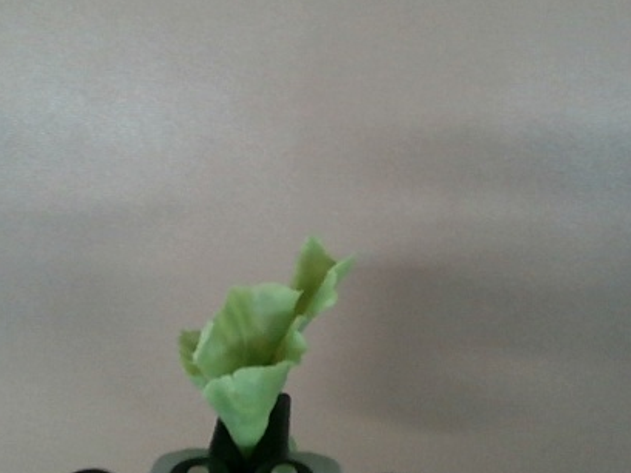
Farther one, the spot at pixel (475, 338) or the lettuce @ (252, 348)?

the spot at pixel (475, 338)

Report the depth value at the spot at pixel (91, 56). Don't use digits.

three hundred five millimetres

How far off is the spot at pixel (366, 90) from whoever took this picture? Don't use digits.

three hundred six millimetres

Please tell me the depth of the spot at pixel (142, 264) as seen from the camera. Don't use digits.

three hundred twenty-two millimetres

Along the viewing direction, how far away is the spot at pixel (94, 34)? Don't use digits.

three hundred three millimetres

